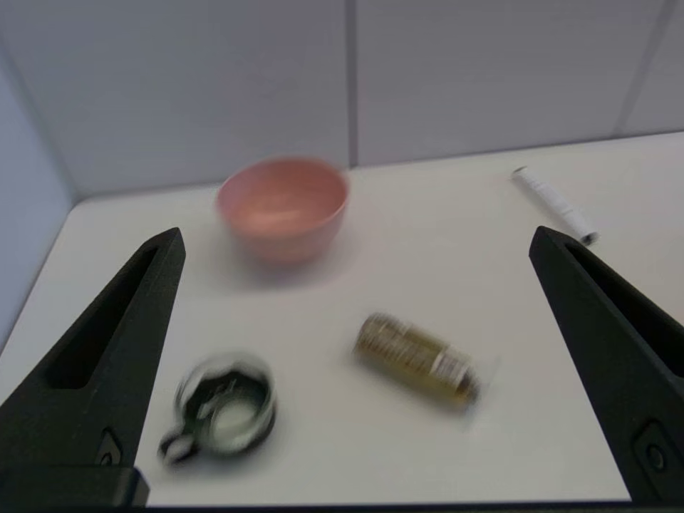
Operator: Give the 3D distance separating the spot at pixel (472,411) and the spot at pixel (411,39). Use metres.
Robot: 0.436 meters.
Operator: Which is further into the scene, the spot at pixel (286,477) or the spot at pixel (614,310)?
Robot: The spot at pixel (286,477).
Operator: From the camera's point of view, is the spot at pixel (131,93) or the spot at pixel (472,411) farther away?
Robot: The spot at pixel (131,93).
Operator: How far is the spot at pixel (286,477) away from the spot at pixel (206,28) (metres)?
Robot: 0.480 meters.
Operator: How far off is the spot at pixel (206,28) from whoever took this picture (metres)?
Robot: 0.525 meters.
